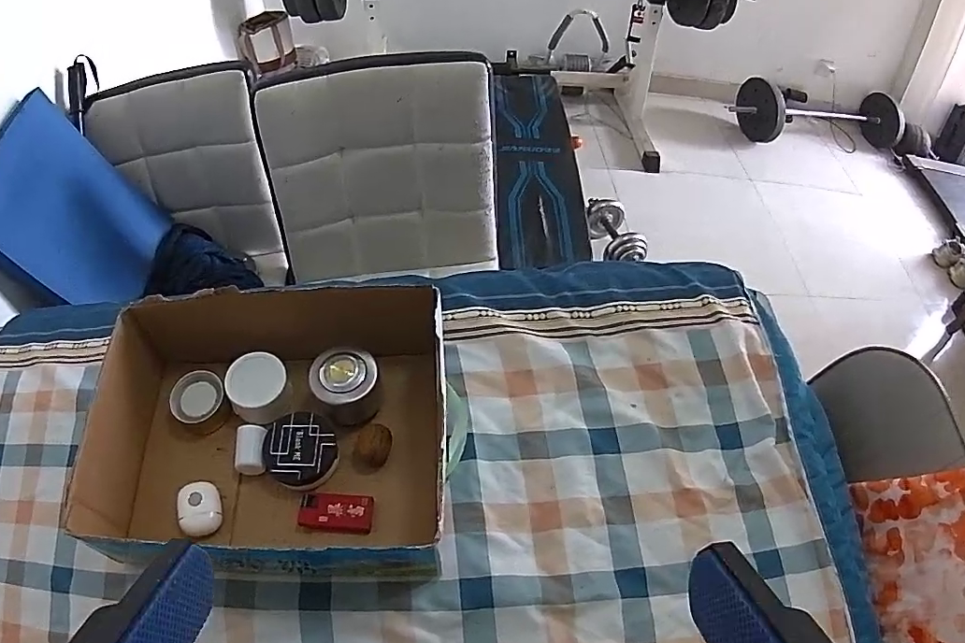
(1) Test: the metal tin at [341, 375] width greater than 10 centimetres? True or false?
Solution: False
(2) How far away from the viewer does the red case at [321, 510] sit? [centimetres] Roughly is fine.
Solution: Roughly 50 centimetres from the viewpoint.
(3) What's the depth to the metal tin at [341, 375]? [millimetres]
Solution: Maybe 528 millimetres.
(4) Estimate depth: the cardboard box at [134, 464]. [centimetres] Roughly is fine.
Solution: The cardboard box at [134, 464] sits about 52 centimetres away.
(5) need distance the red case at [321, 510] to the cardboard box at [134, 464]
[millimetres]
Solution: Estimated: 209 millimetres.
